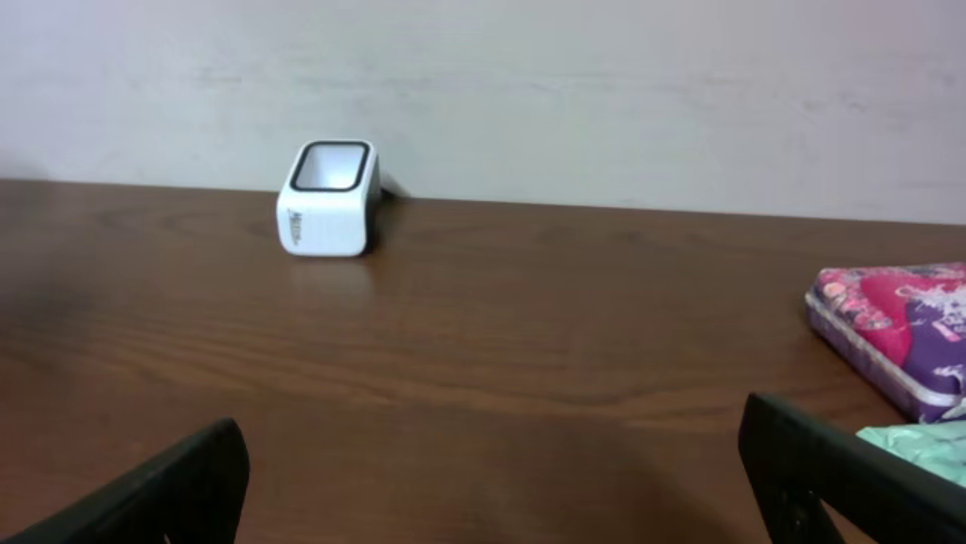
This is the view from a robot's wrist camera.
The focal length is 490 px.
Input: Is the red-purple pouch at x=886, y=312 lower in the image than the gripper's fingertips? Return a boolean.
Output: False
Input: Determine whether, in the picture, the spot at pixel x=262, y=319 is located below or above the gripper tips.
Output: Above
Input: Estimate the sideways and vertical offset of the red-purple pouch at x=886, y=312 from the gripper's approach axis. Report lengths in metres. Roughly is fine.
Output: right by 0.28 / down by 0.09
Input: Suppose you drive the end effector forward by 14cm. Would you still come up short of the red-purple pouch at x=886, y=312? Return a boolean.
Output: True
